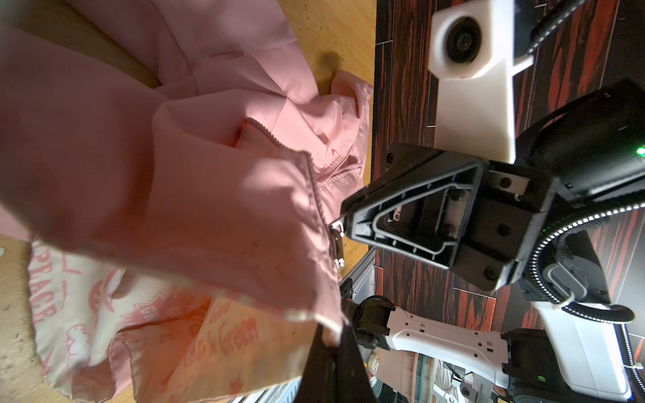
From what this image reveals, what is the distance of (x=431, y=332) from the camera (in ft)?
1.373

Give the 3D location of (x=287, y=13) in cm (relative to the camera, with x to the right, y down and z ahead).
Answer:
(-6.6, -26.0, 32.8)

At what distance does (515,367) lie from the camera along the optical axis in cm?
34.5

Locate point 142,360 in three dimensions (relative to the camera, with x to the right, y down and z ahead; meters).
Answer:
(-0.148, 0.112, 0.175)

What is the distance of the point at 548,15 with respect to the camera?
0.414 feet

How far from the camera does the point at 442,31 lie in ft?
0.399

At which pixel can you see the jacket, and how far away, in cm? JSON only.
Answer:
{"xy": [332, 335], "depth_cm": 7.7}

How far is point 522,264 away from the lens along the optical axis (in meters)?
0.133

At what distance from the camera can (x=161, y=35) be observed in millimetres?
178

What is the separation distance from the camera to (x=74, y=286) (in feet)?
0.538

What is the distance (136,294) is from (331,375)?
6.78 inches

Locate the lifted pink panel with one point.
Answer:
(209, 209)

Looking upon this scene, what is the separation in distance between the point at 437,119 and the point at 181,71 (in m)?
0.204

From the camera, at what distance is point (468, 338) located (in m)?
0.391

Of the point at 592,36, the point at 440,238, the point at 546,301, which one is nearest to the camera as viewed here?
the point at 440,238

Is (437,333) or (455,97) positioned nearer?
(455,97)

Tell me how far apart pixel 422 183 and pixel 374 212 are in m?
0.029

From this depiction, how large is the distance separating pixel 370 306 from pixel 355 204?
1.463 ft

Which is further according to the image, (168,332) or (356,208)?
(168,332)
